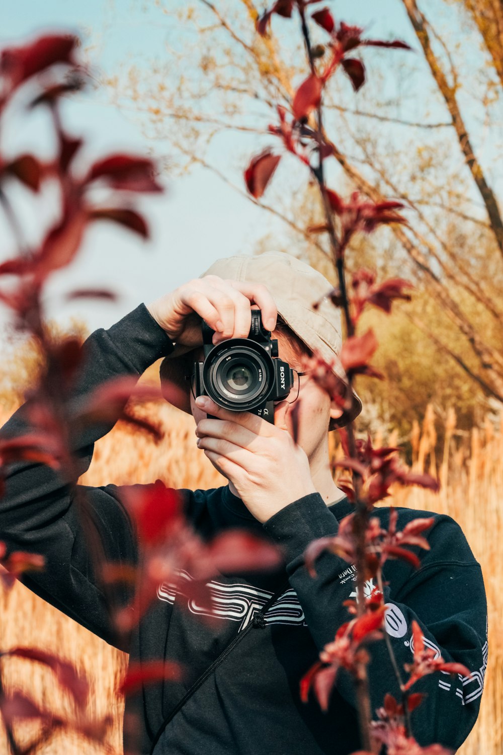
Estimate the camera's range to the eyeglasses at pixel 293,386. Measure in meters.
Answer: 1.368
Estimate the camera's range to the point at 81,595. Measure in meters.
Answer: 1.402
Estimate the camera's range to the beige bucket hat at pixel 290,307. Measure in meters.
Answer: 1.455
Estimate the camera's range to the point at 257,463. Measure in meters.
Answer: 1.251
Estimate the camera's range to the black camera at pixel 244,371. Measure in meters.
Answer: 1.255
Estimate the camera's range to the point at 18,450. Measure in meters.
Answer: 0.802
